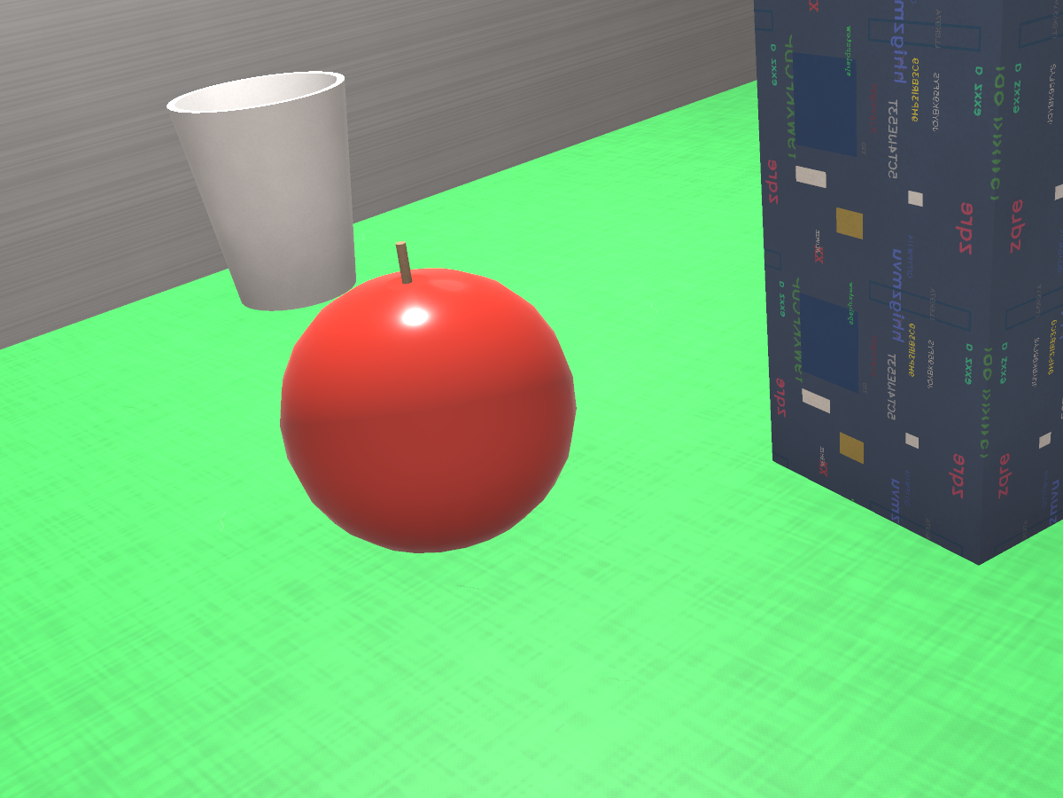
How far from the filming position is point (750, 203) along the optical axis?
0.56 metres

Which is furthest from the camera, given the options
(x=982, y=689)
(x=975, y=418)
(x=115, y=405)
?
(x=115, y=405)

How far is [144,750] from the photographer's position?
262 millimetres

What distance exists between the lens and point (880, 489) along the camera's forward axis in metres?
0.31

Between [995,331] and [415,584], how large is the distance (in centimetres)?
14.9

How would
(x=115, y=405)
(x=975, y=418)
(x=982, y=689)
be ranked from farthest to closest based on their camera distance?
(x=115, y=405) > (x=975, y=418) > (x=982, y=689)

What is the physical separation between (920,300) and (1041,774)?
103 millimetres

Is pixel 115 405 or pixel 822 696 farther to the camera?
pixel 115 405

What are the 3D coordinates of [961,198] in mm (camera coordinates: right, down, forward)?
(89, -42, 255)

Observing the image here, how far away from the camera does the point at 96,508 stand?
0.36 metres

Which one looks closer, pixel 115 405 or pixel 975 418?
pixel 975 418

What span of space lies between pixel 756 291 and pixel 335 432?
224mm

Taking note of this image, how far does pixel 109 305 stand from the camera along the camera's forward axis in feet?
2.34

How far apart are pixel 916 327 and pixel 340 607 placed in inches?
6.01

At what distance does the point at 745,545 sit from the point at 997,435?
0.07 m

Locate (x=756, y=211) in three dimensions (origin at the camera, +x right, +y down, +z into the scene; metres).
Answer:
(0.101, -0.084, 0.548)

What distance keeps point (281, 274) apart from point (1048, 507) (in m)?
0.31

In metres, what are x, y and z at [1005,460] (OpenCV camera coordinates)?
(0.108, 0.014, 0.277)

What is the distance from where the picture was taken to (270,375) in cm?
44.3

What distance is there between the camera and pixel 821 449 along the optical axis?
321mm

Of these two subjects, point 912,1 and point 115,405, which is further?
point 115,405

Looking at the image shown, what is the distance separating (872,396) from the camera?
29.8 cm

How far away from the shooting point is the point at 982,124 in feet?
0.80
